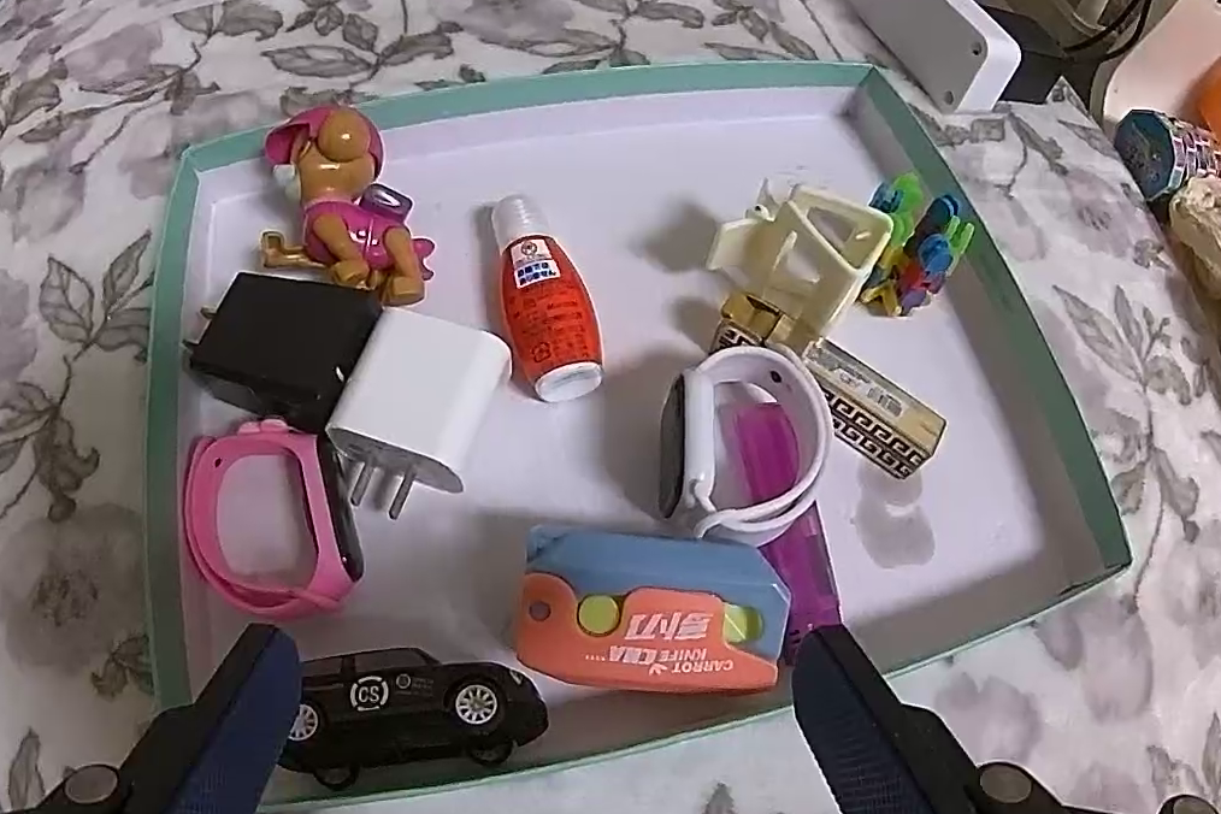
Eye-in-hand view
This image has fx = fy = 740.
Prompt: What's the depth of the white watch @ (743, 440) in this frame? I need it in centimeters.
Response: 22.6cm

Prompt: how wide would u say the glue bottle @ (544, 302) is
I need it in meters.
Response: 0.028m

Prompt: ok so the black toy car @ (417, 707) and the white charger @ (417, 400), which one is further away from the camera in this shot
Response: the white charger

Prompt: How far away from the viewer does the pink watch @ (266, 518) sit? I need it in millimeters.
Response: 219mm

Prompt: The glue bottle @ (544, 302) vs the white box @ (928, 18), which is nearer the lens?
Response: the glue bottle

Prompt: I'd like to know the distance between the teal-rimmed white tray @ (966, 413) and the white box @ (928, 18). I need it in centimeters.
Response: 21.3cm

